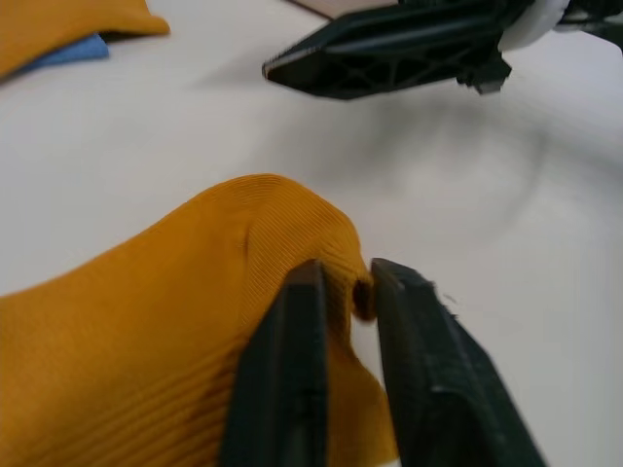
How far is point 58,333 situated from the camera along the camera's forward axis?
0.09 metres

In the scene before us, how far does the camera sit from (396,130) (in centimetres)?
21.9

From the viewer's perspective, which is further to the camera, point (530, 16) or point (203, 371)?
point (530, 16)

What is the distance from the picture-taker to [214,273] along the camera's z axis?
0.362 feet

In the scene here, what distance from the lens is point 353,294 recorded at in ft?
0.31

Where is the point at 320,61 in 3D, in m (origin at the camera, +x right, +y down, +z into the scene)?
(0.003, -0.058, 0.130)

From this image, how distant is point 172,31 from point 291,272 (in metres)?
0.23

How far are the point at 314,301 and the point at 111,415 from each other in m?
0.05

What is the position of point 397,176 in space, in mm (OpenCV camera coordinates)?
(44, -29, 196)

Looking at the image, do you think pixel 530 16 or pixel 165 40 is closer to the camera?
pixel 530 16

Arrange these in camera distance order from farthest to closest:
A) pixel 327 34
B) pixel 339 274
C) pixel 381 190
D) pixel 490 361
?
pixel 381 190
pixel 327 34
pixel 339 274
pixel 490 361

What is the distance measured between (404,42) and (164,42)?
177 mm

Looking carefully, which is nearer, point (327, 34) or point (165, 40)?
point (327, 34)

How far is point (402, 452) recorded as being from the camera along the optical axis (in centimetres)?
6.9

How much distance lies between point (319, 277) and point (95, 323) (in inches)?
2.18

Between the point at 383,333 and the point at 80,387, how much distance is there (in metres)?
0.06

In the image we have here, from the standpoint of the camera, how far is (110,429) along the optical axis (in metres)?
0.07

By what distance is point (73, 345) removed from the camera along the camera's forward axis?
0.09 meters

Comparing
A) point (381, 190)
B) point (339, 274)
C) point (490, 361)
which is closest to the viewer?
point (490, 361)

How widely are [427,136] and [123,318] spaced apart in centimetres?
19.0

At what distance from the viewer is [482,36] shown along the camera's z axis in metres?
0.13

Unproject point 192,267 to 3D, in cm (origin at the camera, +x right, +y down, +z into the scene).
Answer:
(-3.4, 1.0, 11.0)

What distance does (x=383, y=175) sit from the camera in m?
0.19
